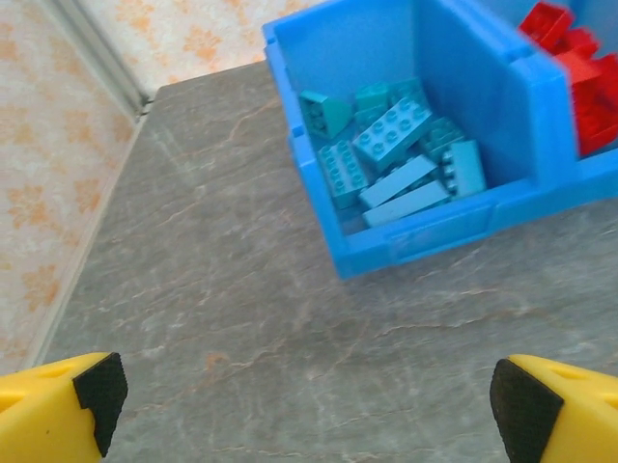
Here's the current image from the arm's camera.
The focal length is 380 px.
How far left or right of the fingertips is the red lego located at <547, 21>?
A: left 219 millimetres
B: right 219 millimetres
B
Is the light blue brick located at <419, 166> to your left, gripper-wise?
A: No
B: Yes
A
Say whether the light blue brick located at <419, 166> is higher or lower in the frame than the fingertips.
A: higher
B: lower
A
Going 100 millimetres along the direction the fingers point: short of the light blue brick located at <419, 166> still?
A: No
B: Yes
B
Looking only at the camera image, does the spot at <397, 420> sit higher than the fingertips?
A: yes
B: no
B
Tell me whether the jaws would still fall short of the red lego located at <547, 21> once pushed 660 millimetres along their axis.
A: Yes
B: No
B
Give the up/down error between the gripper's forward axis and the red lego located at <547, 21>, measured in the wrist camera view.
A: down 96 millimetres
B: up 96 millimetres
B
